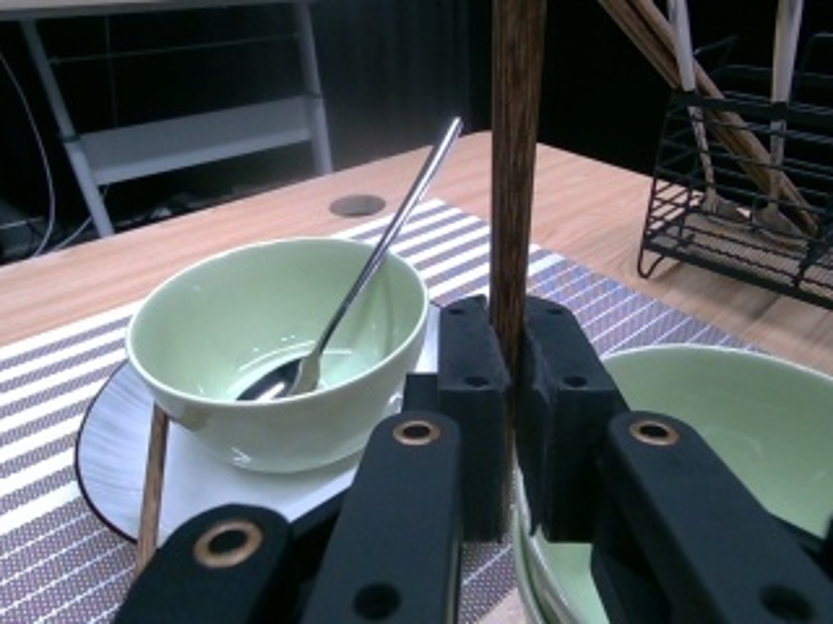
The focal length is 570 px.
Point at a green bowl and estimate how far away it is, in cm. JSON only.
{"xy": [235, 315], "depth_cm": 27.5}
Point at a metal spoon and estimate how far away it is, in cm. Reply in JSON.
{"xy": [290, 380], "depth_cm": 24.9}
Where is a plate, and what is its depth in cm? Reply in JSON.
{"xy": [209, 484], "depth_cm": 24.2}
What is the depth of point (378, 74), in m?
2.204
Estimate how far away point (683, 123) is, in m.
0.346
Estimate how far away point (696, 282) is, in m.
0.385
